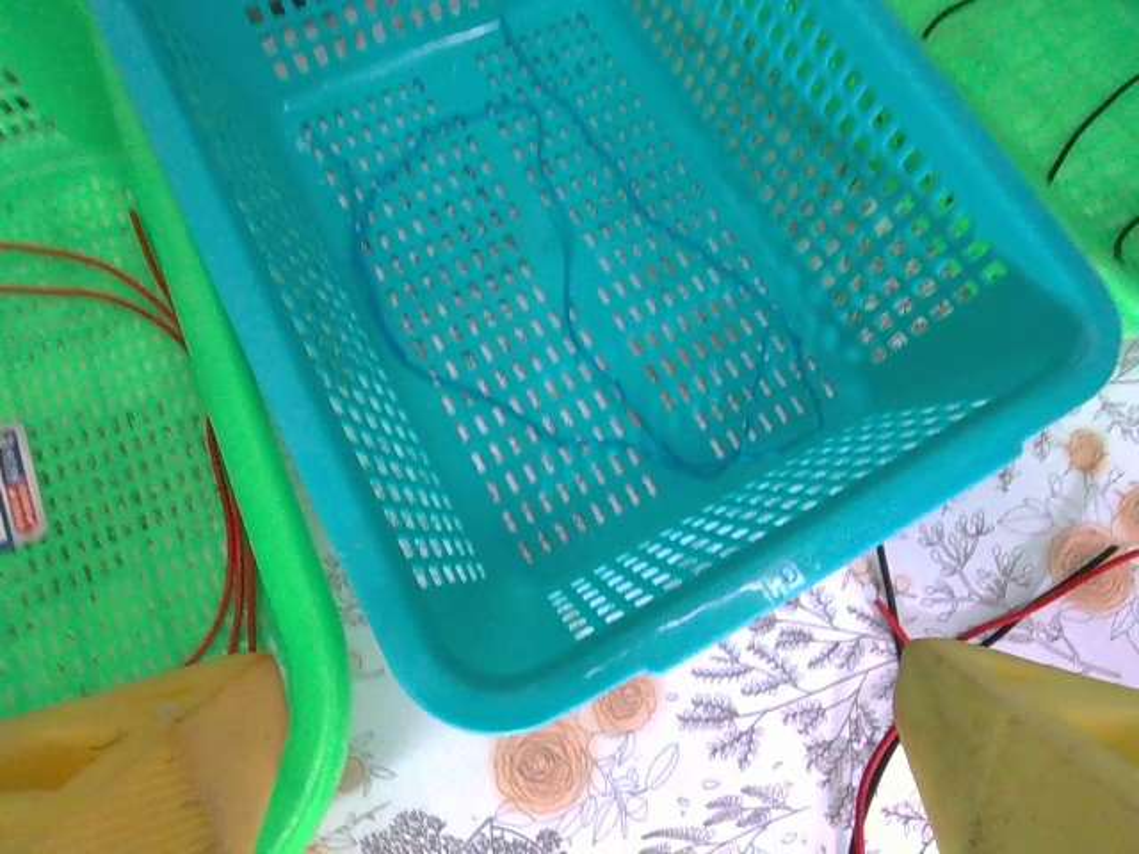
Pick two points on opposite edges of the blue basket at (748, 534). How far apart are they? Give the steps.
True size ~ 26.3 cm
Opposite edges: (261, 391), (934, 64)
Size in pixels = sqrt((934 - 261)**2 + (391 - 64)**2) = 748 px
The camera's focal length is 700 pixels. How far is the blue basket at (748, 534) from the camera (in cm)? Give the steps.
Distance from the camera = focal length * true size / size in pixels = 700 * 26.3 / 748 = 24.6 cm
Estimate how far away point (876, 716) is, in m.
0.292
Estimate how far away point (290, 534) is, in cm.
20.6
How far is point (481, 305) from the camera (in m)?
0.332
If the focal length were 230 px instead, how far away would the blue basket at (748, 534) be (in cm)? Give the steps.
Distance from the camera = focal length * true size / size in pixels = 230 * 26.3 / 748 = 8.1 cm
